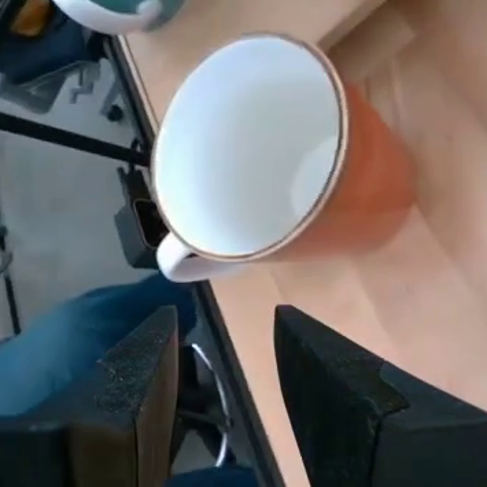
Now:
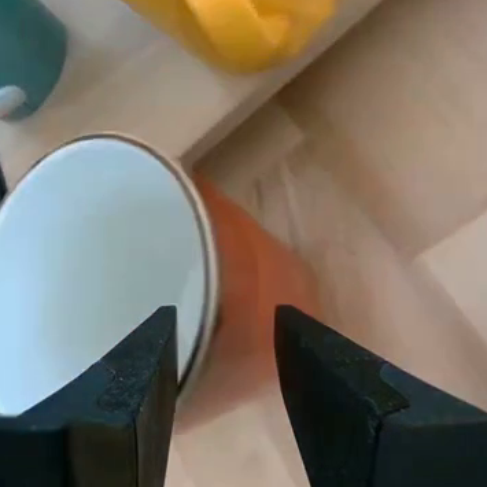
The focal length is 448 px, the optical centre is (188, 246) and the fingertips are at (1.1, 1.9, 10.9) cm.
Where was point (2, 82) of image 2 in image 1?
out of view
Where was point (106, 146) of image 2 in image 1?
[265, 42]
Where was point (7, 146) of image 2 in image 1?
[144, 53]
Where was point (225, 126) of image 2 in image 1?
[343, 28]
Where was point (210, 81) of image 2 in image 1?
out of view
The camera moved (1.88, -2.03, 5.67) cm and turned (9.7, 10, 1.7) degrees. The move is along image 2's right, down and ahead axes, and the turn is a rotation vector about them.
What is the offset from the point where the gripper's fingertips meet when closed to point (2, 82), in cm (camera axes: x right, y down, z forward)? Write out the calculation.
Same point in image 1: out of view, so can't triangulate
Estimated depth ≈ 24.3 cm
Right of the camera = (x - centre x) × depth / focal length = (2 - 188) × 24.3 / 448 = -10.1 cm
Down from the camera = (y - centre y) × depth / focal length = (82 - 246) × 24.3 / 448 = -8.9 cm
Offset = (right, down, depth) - fingertips = (-10.1, -8.9, 24.3) - (1.1, 1.9, 10.9) = (-11.2, -10.8, 13.4) cm
If I closed now, would that point be between the fingertips? no
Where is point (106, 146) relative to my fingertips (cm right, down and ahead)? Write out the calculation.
Same point in image 1: (265, 42)
Lens distortion: small
Without the rotation = (265, 42) rotated by (-9.7, -10, -1.7) degrees = (179, 129)
Shift in x = 179 - 106 = 73 px
Pixels from centre = 179 - 188 = -9 px
Depth = (focal length × move right - pixels from centre × move ahead) / shift = (448 × 1.88 - (-9) × 5.67) / 73 = (842.24 - (-51.03)) / 73 = 893.27 / 73 = 12.2 cm
Right of the camera = (x - centre x) × depth / focal length = (106 - 188) × 12.2 / 448 = -2.2 cm
Down from the camera = (y - centre y) × depth / focal length = (146 - 246) × 12.2 / 448 = -2.7 cm
Offset = (right, down, depth) - fingertips = (-2.2, -2.7, 12.2) - (1.1, 1.9, 10.9) = (-3.3, -4.6, 1.3) cm
If I closed now, would that point be between the fingertips? no
